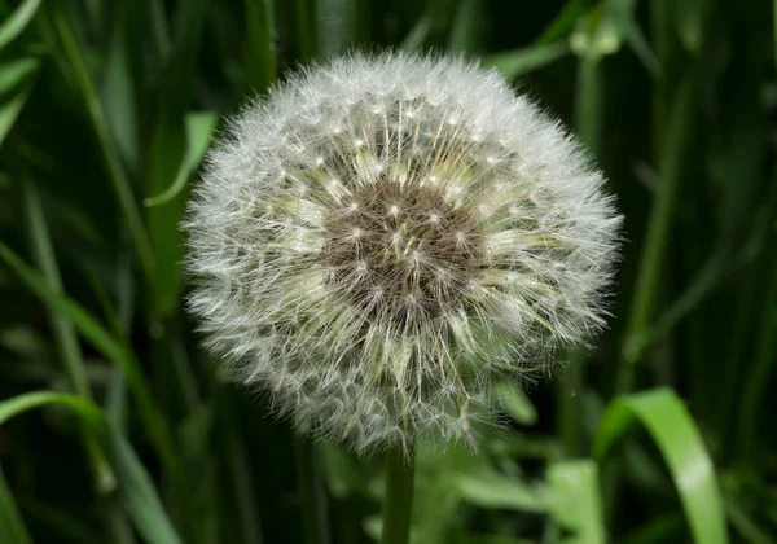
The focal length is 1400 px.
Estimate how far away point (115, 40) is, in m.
0.184
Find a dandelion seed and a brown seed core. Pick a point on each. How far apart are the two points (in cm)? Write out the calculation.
Dandelion seed: at (395, 248), depth ≈ 14.5 cm
Brown seed core: at (402, 250), depth ≈ 14.5 cm
Gap across the image ≈ 0.1 cm
Depth gap = 14.5 - 14.5 = 0.0 cm
Total distance = √(gap across the image² + depth gap²) = √(0.1² + 0.0²) = 0.1 cm
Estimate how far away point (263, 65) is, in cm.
16.1
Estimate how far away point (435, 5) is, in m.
0.186
